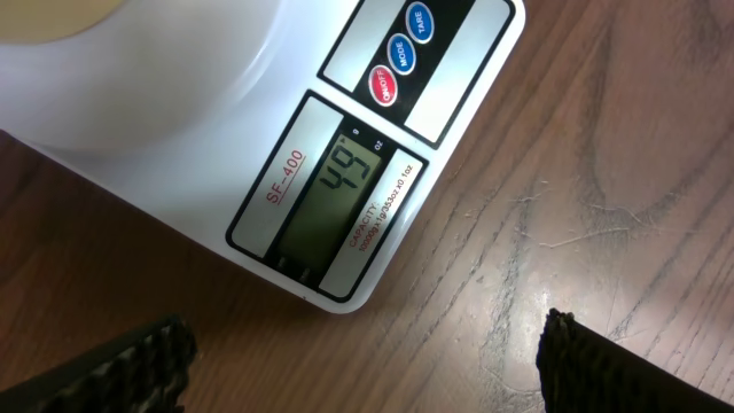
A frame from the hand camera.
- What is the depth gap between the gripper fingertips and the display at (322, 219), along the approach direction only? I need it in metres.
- Close to 0.061m.
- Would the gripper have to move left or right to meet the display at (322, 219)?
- Going by the photo, left.
